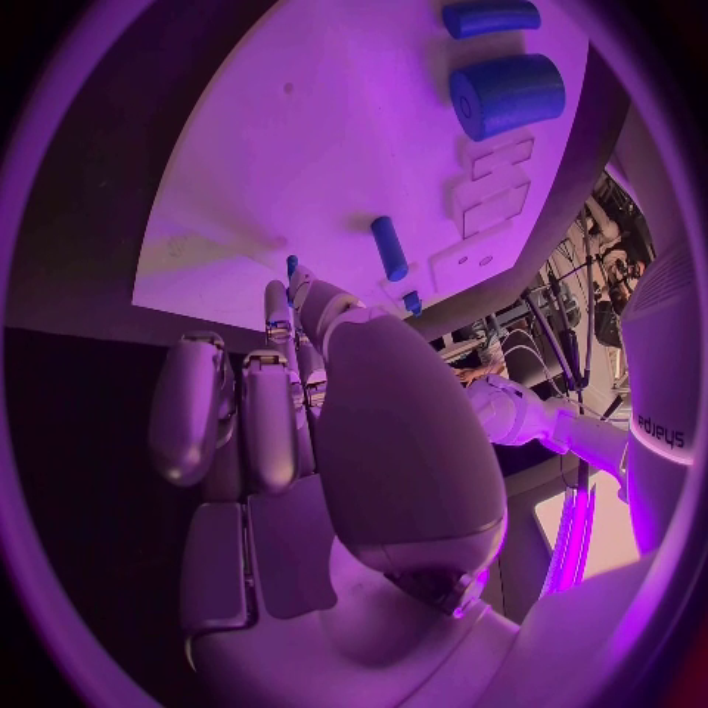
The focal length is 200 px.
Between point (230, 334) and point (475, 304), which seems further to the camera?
point (475, 304)

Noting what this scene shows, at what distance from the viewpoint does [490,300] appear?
454mm

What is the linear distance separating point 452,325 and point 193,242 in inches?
25.20

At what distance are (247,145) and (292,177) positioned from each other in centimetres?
3.1

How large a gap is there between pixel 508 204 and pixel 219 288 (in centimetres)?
27.2

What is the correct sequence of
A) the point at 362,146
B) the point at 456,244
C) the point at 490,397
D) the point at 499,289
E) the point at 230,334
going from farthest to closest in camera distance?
the point at 499,289
the point at 490,397
the point at 230,334
the point at 456,244
the point at 362,146

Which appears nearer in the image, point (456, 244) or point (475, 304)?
point (456, 244)

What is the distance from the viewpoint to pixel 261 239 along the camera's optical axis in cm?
13.0

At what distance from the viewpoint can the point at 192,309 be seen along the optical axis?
6.64 inches

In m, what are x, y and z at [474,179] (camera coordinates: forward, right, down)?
(0.107, 0.092, -0.102)

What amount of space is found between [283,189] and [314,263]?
73 millimetres

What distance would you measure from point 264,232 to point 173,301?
0.118 metres

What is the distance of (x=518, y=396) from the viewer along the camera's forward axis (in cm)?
30.9

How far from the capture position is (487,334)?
1.278m

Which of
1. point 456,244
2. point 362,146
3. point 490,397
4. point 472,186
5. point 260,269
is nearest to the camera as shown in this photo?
point 362,146

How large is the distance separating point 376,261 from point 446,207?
0.081 metres

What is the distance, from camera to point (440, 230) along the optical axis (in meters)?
0.173

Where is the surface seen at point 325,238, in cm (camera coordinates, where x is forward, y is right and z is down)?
(14.9, -1.9, -7.4)

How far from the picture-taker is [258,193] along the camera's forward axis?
0.323 feet

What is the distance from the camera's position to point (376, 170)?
0.346 ft

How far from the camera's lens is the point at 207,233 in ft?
0.354

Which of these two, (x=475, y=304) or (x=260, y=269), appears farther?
(x=475, y=304)

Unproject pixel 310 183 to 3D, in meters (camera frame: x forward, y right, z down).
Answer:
(0.103, -0.023, -0.083)
